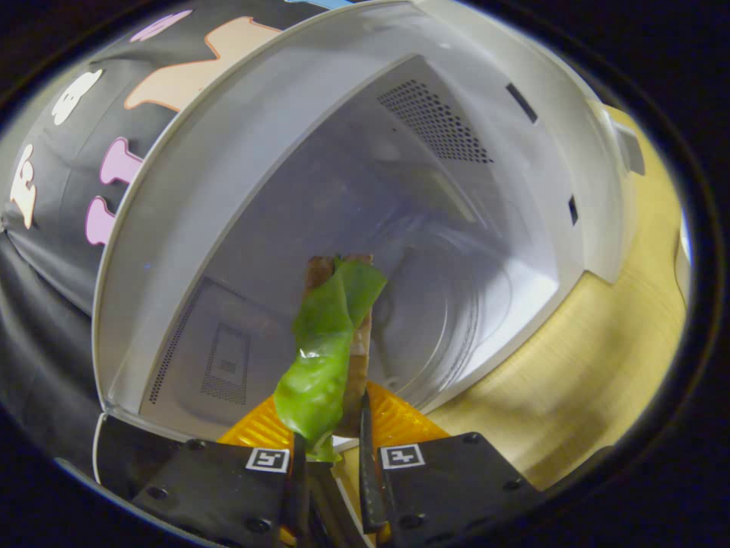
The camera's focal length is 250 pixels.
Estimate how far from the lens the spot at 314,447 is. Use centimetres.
7.6 centimetres
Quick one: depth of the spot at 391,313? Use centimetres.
25.3 centimetres
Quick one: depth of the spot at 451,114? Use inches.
3.5 inches
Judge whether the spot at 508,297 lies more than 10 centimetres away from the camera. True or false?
true
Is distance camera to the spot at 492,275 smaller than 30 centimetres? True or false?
true
